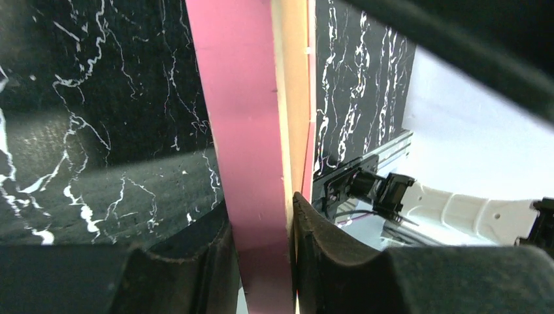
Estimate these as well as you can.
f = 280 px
What's the depth to the spot at pixel (399, 153)? -> Around 761 mm
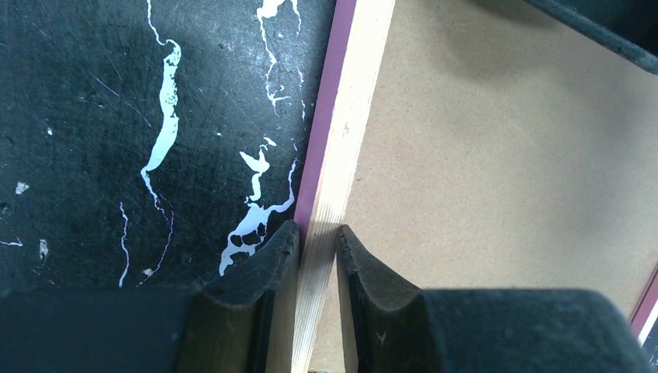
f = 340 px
What's the depth to the spot at pixel (458, 81)? -> Around 154 mm
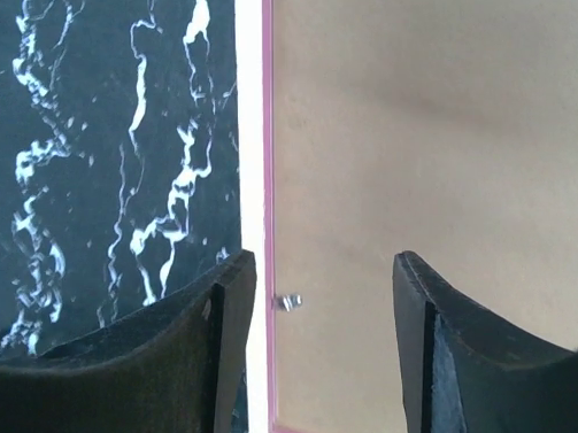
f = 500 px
What's the depth to the spot at pixel (548, 124)? -> Around 217 mm
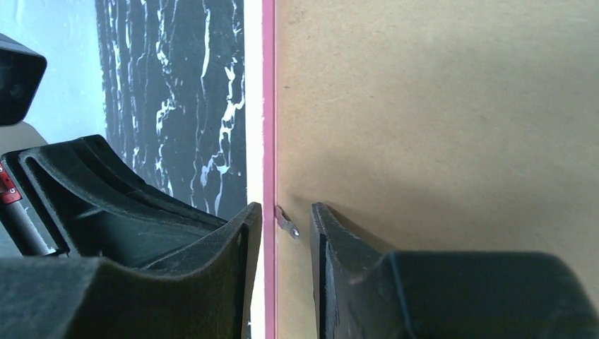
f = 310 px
What's the depth to the spot at pixel (464, 44)? -> Around 96 mm
